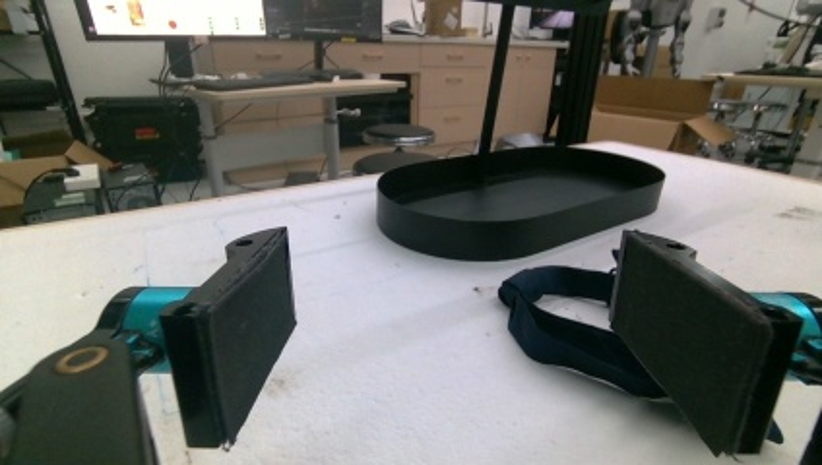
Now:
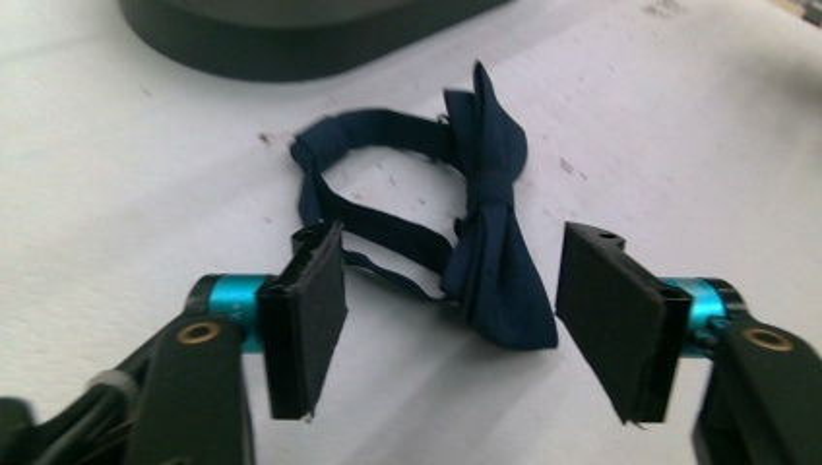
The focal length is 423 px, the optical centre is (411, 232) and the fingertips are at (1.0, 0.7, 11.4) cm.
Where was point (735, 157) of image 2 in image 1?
out of view
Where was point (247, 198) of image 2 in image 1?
[471, 321]
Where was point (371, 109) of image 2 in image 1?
[556, 266]
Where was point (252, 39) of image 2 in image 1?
[468, 230]
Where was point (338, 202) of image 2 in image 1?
[543, 320]
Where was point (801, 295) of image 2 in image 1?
out of view
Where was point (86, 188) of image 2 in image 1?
[367, 310]
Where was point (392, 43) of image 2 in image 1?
[560, 237]
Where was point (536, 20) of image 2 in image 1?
[673, 224]
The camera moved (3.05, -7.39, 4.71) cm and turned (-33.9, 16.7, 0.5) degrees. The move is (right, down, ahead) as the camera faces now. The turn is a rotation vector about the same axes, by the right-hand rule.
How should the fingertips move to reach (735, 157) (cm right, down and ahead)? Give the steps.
Same point in image 1: out of view, so can't triangulate
Depth by eye ≈ 25.1 cm
Right of the camera ≈ 19.5 cm
Down from the camera ≈ -4.5 cm
Offset = (right, down, depth) − fingertips = (19.5, -4.5, 25.1) − (1.0, 0.7, 11.4) = (18.5, -5.2, 13.7) cm
Between the fingers? no
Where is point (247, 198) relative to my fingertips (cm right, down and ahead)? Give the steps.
Same point in image 1: (471, 321)
Lens distortion: small
Without the rotation = (471, 321) rotated by (33.9, -16.7, -0.5) degrees = (342, 59)
Shift in y = 59 − 198 = -139 px
Pixels from centre = 59 − 232 = -173 px
Depth = (focal length × move down − pixels from centre × move ahead) ÷ shift = (423 × (-7.39) − (-173) × 4.71) ÷ (-139) = (-3125.97 − (-814.83)) ÷ (-139) = -2311.14 ÷ (-139) = 16.6 cm
Right of the camera = (x − centre x) × depth ÷ focal length = (247 − 411) × 16.6 ÷ 423 = -6.4 cm
Down from the camera = (y − centre y) × depth ÷ focal length = (198 − 232) × 16.6 ÷ 423 = -1.3 cm
Offset = (right, down, depth) − fingertips = (-6.4, -1.3, 16.6) − (1.0, 0.7, 11.4) = (-7.4, -2.0, 5.2) cm
Between the fingers? no
